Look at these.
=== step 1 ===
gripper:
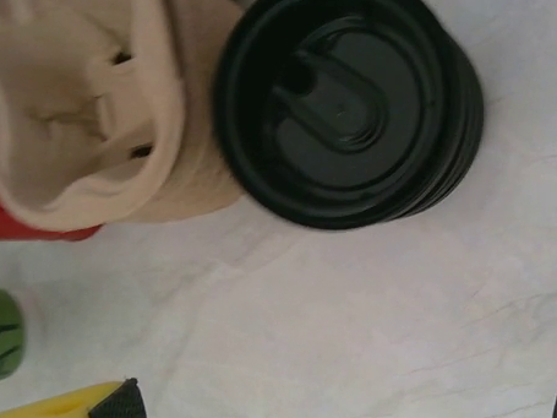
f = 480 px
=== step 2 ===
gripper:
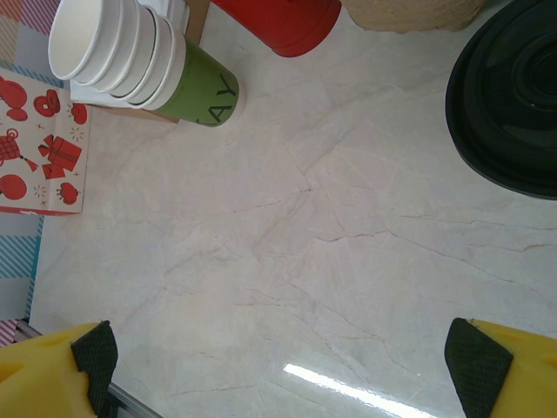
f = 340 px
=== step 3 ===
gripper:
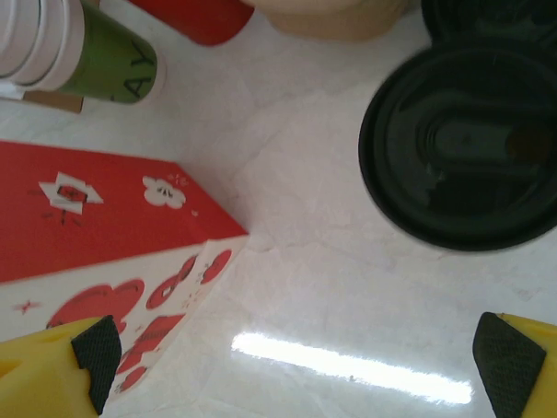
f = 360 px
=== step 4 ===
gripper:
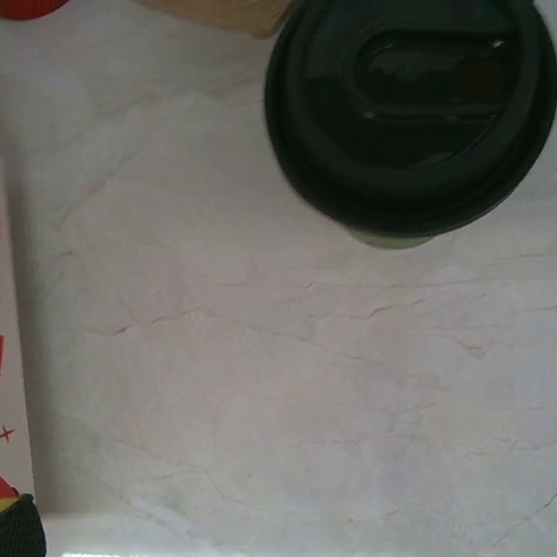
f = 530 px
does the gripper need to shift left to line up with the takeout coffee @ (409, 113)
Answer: no
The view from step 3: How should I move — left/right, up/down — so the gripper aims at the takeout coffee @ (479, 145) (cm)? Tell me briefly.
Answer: About 6.9 centimetres to the right and 3.0 centimetres up.
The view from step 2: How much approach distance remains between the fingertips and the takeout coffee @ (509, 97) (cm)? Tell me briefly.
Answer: Looks like 7.0 centimetres.
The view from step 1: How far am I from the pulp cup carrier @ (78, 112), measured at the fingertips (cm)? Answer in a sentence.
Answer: The pulp cup carrier @ (78, 112) is 20.3 centimetres away.
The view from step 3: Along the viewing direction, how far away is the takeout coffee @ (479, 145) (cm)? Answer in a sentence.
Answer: The takeout coffee @ (479, 145) sits about 13.5 centimetres away.
